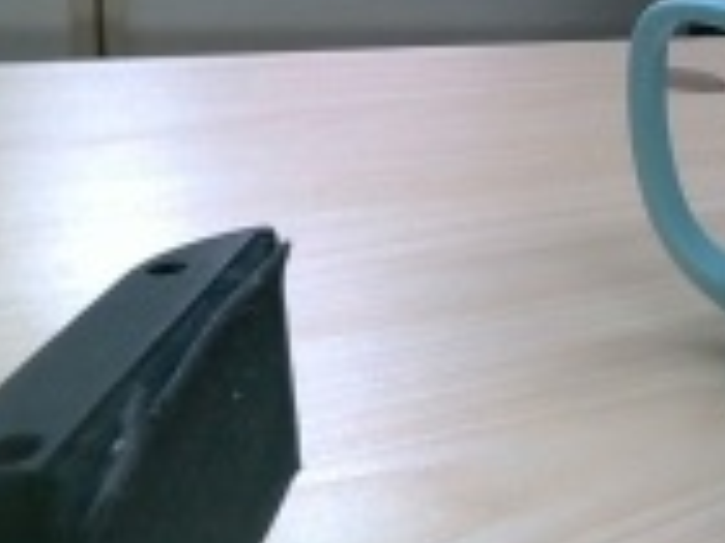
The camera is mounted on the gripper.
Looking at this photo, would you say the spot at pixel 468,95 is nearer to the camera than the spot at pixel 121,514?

nope

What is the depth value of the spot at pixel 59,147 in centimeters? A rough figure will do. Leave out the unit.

41

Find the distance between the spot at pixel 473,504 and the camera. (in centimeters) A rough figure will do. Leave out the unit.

23

